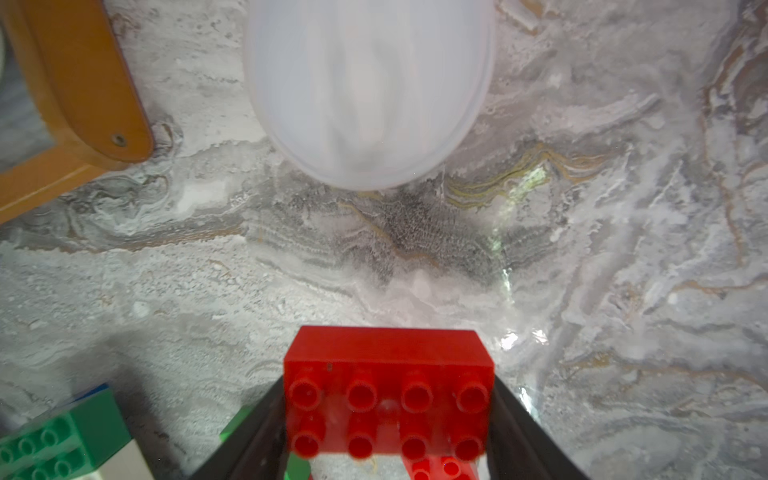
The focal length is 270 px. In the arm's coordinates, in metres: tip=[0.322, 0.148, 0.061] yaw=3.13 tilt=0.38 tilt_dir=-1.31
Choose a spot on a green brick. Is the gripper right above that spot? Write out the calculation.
Green brick: pixel (89, 419)
Where the gripper would land: (386, 388)
Offset right in the image ~ -0.162 m
Offset up in the image ~ -0.046 m
Image right, in the arm's axes = (cos(yaw), sin(yaw)) = (cos(3.13), sin(3.13)) = (-1.000, 0.012)
Image up, in the arm's axes = (-sin(yaw), cos(yaw)) = (-0.012, -1.000)
Move = offset right * image right + offset up * image up = -0.162 * (-1.000, 0.012) + (-0.046) * (-0.012, -1.000) = (0.163, 0.044) m
Target = tip + move = (0.322, 0.148) + (0.163, 0.044) = (0.485, 0.192) m
Distance to move = sqrt(0.163**2 + 0.044**2) = 0.169 m
Lined up (within 0.02 m)? 0.169 >= 0.02, so no
